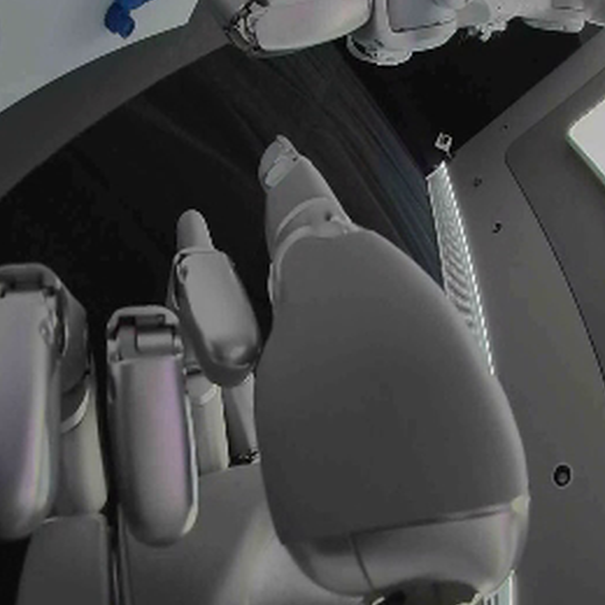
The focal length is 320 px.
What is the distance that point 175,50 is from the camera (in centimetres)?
36.0

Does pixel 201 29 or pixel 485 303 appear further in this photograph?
pixel 485 303

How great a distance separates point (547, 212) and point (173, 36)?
7.503ft

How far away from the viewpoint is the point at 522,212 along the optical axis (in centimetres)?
189.1

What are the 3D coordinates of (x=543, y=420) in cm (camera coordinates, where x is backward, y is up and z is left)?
(-130.1, -48.9, -122.3)

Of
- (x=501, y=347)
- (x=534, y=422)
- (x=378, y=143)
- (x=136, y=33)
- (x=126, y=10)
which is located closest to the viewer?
(x=126, y=10)

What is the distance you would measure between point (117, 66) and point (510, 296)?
212.5 centimetres

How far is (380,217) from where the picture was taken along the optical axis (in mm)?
1727

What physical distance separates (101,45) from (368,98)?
2.58 metres

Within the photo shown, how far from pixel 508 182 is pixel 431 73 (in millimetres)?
1026

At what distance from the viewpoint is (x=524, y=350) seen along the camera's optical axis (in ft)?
5.04

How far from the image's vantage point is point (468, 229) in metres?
2.28

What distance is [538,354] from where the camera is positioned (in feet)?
4.78

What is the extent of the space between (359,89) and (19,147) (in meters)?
2.54

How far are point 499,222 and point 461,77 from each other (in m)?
1.17

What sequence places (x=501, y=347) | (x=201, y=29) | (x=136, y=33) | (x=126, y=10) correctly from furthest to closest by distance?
(x=501, y=347), (x=201, y=29), (x=136, y=33), (x=126, y=10)

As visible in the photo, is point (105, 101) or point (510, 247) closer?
point (105, 101)

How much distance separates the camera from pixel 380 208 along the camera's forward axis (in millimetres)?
1781

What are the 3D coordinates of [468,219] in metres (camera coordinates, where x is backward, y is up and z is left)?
(-2.329, 0.519, -1.362)

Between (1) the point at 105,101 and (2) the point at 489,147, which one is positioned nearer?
(1) the point at 105,101

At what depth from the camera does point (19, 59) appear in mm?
124

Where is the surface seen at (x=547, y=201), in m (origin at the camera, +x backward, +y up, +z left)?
(-1.733, 0.519, -1.685)

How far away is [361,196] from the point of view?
162.6cm
